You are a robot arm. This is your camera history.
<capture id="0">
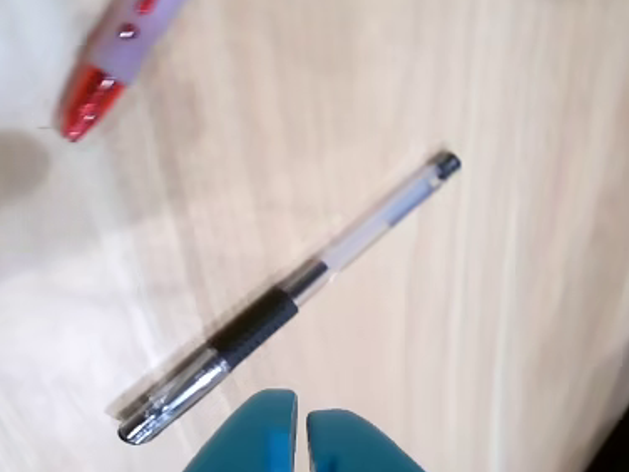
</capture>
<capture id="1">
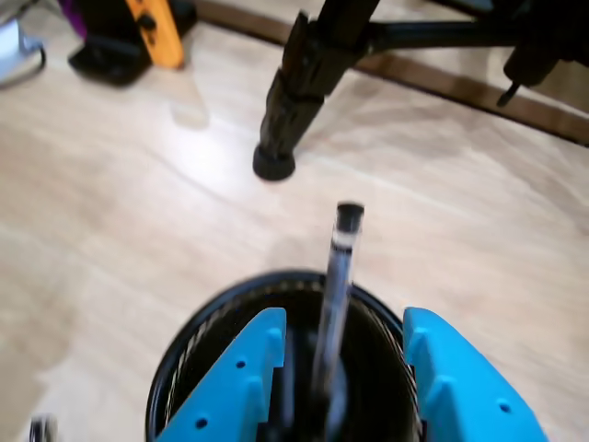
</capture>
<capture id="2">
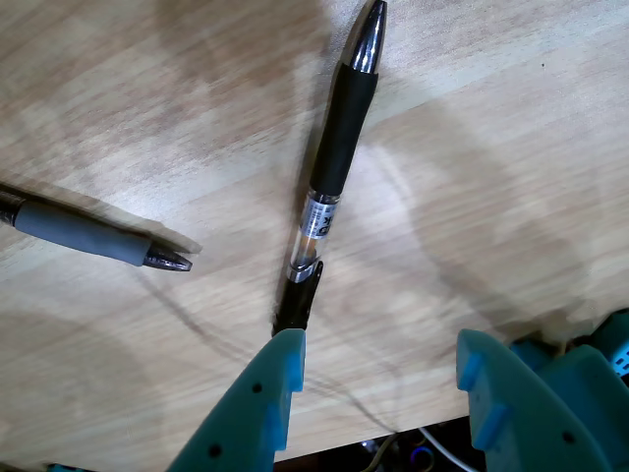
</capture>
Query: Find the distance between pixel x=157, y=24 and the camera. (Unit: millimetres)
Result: 89 mm
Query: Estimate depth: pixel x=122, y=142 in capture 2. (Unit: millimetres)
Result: 107 mm
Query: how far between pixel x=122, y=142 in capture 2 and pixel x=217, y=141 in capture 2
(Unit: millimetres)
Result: 30 mm
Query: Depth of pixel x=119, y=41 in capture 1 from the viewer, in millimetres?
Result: 400 mm
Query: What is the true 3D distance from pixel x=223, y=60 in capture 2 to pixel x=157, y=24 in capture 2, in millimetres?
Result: 18 mm
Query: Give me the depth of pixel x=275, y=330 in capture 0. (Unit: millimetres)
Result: 196 mm
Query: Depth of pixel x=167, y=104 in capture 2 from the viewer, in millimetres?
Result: 101 mm
